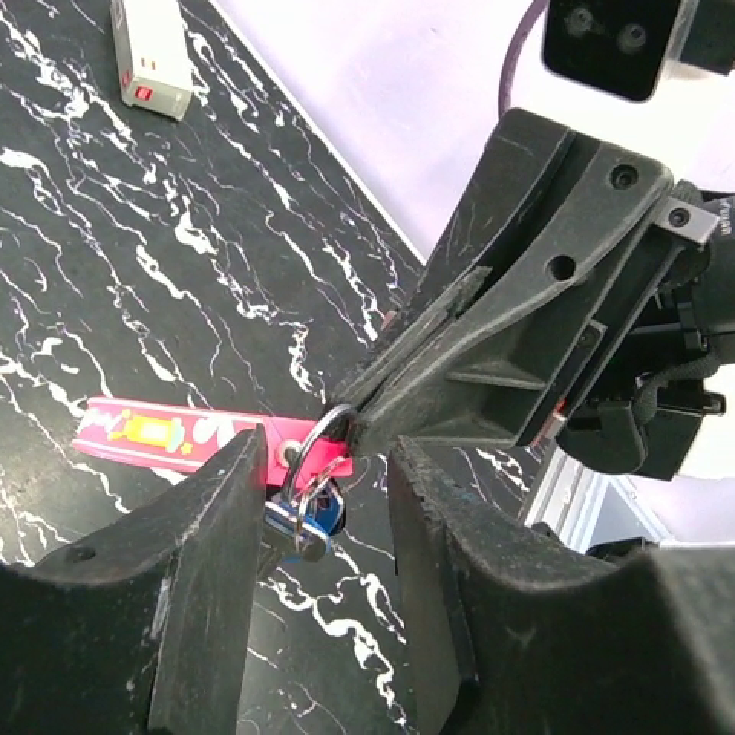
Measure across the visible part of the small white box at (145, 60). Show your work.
Physical span: about 6.1 cm
Edge pixels: (117, 64), (186, 55)
Apparent span = sqrt((186 - 117)^2 + (64 - 55)^2) = 70 px
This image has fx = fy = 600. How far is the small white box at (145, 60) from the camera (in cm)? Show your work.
Distance from the camera = focal length * physical span / apparent span = 600 * 6.1 / 70 = 52.3 cm
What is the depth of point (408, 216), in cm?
70.4
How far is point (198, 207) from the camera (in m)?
0.527
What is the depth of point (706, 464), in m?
0.302
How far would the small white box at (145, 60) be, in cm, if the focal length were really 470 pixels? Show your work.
Distance from the camera = focal length * physical span / apparent span = 470 * 6.1 / 70 = 41.0 cm
